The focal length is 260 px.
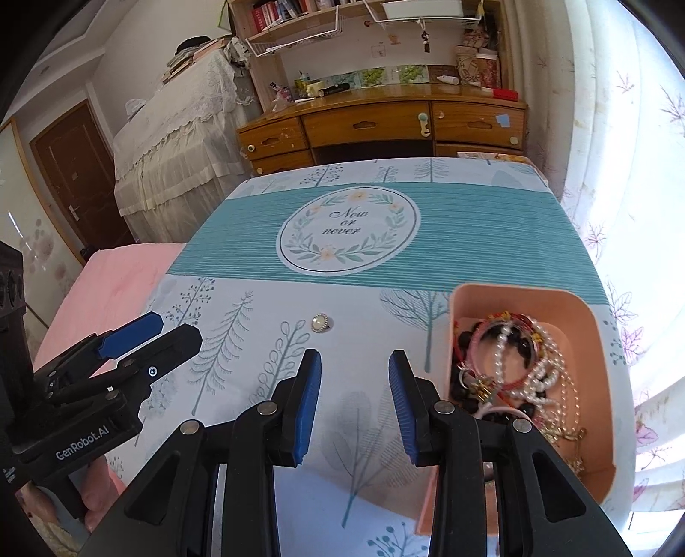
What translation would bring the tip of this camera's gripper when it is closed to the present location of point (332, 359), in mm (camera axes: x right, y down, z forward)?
(-20, 20, 96)

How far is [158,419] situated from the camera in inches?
8.28

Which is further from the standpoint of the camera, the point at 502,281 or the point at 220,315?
the point at 220,315

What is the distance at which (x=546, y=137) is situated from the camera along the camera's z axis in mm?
559

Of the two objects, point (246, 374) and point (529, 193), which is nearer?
point (246, 374)

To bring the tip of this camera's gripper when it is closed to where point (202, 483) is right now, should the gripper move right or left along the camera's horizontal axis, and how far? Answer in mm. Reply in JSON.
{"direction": "left", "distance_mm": 43}

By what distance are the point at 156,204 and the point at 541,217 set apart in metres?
1.879

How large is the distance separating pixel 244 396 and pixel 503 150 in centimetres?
99.6

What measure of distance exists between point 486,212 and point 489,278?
0.124 m

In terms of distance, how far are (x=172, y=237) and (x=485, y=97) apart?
75.35 inches

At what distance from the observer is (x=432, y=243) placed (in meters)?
0.292

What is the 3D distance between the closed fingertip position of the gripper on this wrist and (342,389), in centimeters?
8.7

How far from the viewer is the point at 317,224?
0.366m

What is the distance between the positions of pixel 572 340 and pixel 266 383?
11.06 inches

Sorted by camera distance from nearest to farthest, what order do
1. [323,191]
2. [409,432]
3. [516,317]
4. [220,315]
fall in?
1. [409,432]
2. [516,317]
3. [220,315]
4. [323,191]

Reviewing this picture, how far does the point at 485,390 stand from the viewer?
15.7cm

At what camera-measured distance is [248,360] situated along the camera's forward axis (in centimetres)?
24.1

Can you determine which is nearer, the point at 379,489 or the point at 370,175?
the point at 379,489

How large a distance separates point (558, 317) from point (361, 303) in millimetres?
191

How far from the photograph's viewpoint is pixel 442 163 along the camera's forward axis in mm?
426

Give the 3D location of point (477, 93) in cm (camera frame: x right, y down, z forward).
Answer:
(45.5, -74.1, 67.0)

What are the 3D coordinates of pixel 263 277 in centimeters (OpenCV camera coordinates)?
(-11.2, -2.1, 31.5)

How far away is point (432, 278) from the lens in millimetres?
260

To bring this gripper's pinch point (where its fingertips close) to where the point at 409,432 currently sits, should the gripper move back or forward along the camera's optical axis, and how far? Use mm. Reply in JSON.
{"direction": "back", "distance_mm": 55}

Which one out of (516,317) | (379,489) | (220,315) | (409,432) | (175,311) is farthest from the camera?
(175,311)

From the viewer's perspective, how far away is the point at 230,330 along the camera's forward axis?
27.1cm

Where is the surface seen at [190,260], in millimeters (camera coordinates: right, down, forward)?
(-287, -61, 395)
